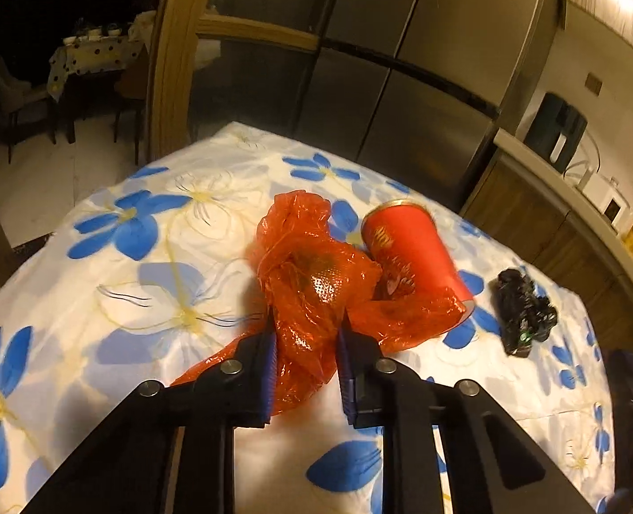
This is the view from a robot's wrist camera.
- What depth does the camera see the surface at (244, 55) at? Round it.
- Depth: 77cm.
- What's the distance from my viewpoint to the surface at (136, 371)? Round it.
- The depth is 10cm.
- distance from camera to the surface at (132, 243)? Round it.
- Close to 15cm.
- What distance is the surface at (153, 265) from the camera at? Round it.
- Depth: 15cm.
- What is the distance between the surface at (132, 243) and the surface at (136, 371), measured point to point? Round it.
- roughly 9cm
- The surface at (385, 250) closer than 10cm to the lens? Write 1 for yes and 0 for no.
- 0
